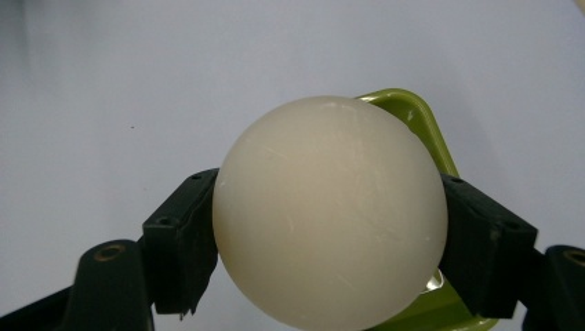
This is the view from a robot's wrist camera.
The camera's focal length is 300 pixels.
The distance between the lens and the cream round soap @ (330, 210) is 71 mm.
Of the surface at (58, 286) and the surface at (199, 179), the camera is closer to the surface at (199, 179).
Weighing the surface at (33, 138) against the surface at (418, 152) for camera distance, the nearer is the surface at (418, 152).
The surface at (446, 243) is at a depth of 82 mm.
